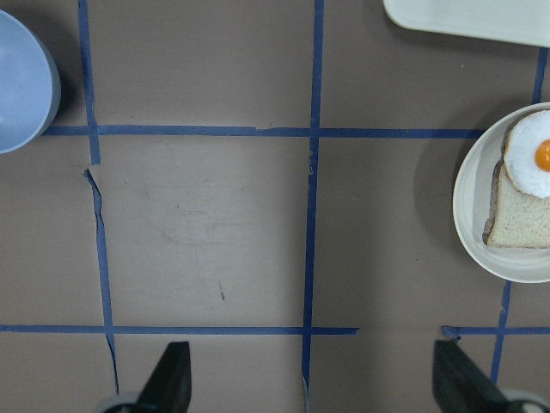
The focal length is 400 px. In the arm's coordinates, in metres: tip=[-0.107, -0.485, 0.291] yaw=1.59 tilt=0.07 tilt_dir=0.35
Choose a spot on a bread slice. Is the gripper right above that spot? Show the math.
Bread slice: pixel (518, 223)
Where the gripper would land: (284, 212)
Offset right in the picture ≈ 0.260 m
Offset up in the picture ≈ -0.016 m
Picture right, in the arm's axes = (cos(yaw), sin(yaw)) = (cos(1.59), sin(1.59)) = (-0.019, 1.000)
Picture up, in the arm's axes = (-sin(yaw), cos(yaw)) = (-1.000, -0.019)
Move = offset right × picture right + offset up × picture up = 0.260 × (-0.019, 1.000) + (-0.016) × (-1.000, -0.019) = (0.011, 0.260) m
New position = tip + move = (-0.107, -0.485) + (0.011, 0.260) = (-0.096, -0.225) m
Length of the move = √(0.011² + 0.260²) = 0.260 m
Lined up (within 0.02 m)? 0.260 ≥ 0.02, so no
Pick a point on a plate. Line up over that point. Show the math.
Plate: pixel (514, 264)
Where the gripper would land: (284, 212)
Offset right in the picture ≈ 0.265 m
Offset up in the picture ≈ -0.067 m
Picture right, in the arm's axes = (cos(yaw), sin(yaw)) = (cos(1.59), sin(1.59)) = (-0.019, 1.000)
Picture up, in the arm's axes = (-sin(yaw), cos(yaw)) = (-1.000, -0.019)
Move = offset right × picture right + offset up × picture up = 0.265 × (-0.019, 1.000) + (-0.067) × (-1.000, -0.019) = (0.062, 0.266) m
New position = tip + move = (-0.107, -0.485) + (0.062, 0.266) = (-0.045, -0.219) m
Length of the move = √(0.062² + 0.266²) = 0.273 m
Lined up to begin with (within 0.02 m)? 0.273 ≥ 0.02, so no
